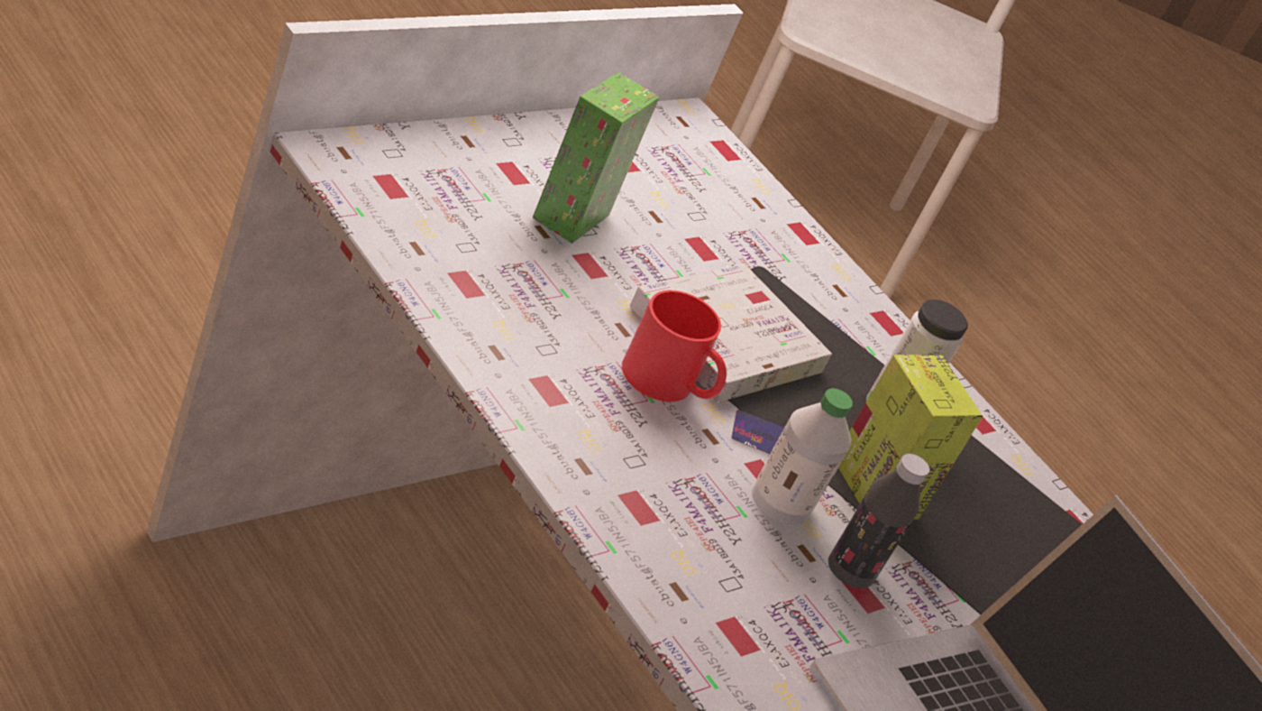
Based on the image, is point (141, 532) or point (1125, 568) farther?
point (141, 532)

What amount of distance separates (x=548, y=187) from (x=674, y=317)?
246mm

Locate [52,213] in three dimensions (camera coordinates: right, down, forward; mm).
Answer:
(-946, -232, 3056)

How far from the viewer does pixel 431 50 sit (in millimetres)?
2246

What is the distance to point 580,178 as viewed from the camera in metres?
2.19

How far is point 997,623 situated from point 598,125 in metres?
0.71

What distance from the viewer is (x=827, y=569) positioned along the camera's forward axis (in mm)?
1950

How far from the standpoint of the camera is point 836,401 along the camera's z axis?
1911 millimetres

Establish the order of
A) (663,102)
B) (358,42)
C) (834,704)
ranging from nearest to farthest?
(834,704) → (358,42) → (663,102)

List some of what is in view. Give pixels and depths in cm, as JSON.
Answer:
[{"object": "mug", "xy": [674, 348], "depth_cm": 202.0}, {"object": "box", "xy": [910, 424], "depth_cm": 196.9}]

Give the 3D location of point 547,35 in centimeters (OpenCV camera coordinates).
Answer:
(-10.5, -40.1, 234.5)

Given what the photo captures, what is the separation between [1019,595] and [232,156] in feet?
6.24

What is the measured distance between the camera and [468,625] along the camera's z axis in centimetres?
269.3

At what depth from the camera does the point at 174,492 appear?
255.6 cm

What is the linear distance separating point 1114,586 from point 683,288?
0.61 meters

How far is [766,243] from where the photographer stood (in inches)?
93.97

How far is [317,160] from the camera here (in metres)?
2.18

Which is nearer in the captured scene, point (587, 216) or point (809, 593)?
point (809, 593)
